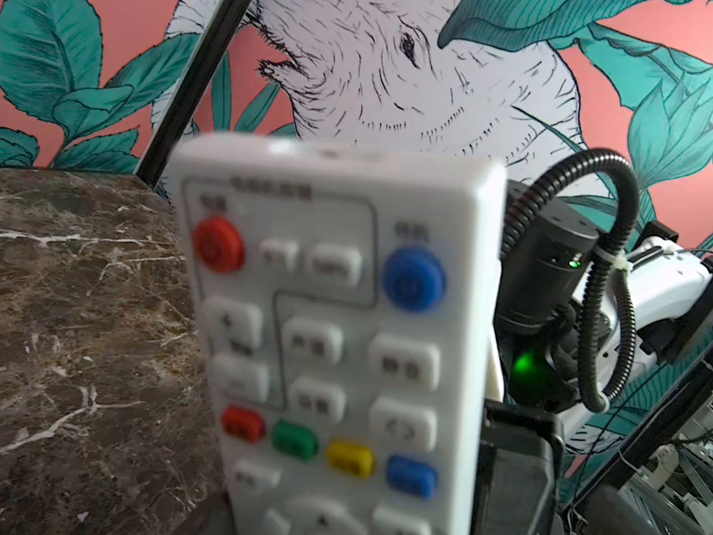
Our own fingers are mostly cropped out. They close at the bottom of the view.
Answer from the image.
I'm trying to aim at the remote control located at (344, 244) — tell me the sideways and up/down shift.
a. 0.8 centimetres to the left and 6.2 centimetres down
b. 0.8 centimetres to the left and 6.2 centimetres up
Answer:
b. 0.8 centimetres to the left and 6.2 centimetres up
